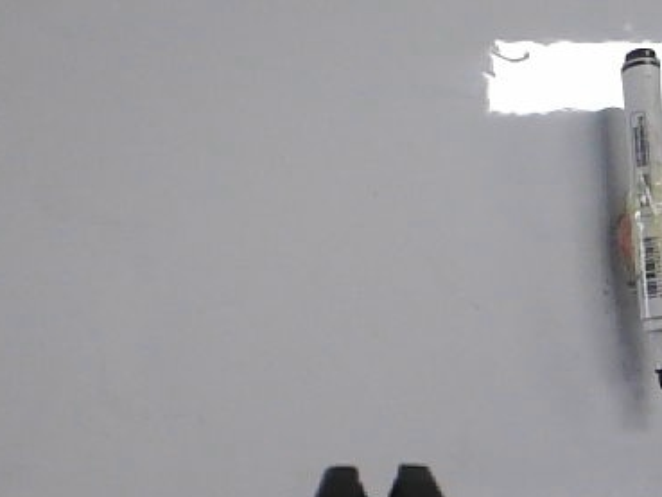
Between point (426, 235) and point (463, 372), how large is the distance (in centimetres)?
5.8

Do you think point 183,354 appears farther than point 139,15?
No

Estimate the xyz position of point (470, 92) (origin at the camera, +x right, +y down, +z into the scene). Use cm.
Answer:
(6.0, -6.7, 38.0)

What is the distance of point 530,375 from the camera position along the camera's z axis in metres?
0.33

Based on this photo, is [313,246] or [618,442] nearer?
[618,442]

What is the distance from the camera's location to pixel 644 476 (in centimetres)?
31.9

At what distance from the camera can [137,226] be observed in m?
0.36

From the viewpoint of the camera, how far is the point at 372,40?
39.1 cm

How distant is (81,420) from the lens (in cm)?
33.3

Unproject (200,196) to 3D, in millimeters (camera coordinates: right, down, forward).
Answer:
(-53, -21, 366)

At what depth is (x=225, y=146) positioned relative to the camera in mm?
374

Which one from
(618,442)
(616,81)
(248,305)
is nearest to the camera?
(618,442)

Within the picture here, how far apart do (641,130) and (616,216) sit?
0.04 meters

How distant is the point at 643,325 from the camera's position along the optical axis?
1.059ft

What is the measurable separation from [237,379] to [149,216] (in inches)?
3.06

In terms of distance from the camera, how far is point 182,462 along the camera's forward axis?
1.070 ft

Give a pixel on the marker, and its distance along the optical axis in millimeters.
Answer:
(653,223), 329 millimeters

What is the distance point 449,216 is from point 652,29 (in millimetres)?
129
